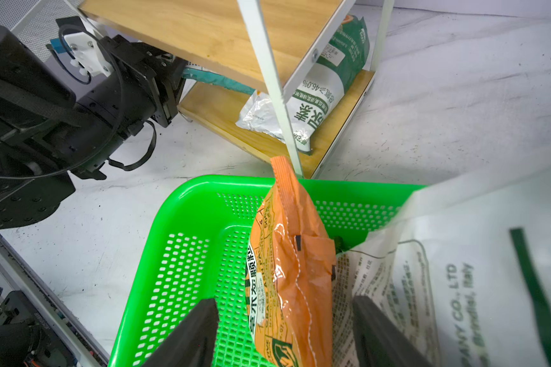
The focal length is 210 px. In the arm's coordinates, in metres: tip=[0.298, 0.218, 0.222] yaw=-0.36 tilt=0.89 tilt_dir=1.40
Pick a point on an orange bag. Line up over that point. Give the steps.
Orange bag: at (287, 264)
Spot straight below the gripper: (297, 302)
Gap right in the image ≈ -0.006 m
Gap up in the image ≈ 0.021 m
Image right, in the arm's axes = (cos(yaw), sin(yaw)) = (cos(-0.36), sin(-0.36)) = (0.936, -0.352)
Image up, in the arm's axes = (-sin(yaw), cos(yaw)) = (0.352, 0.936)
Move = gap right × image right + gap up × image up = -0.006 × (0.936, -0.352) + 0.021 × (0.352, 0.936) = (0.002, 0.022) m
Target = tip + move = (0.298, 0.218) + (0.002, 0.022) = (0.300, 0.240) m
Length of the move = √(0.002² + 0.022²) = 0.022 m
Lined up already (within 0.02 m)? 0.022 ≥ 0.02, so no
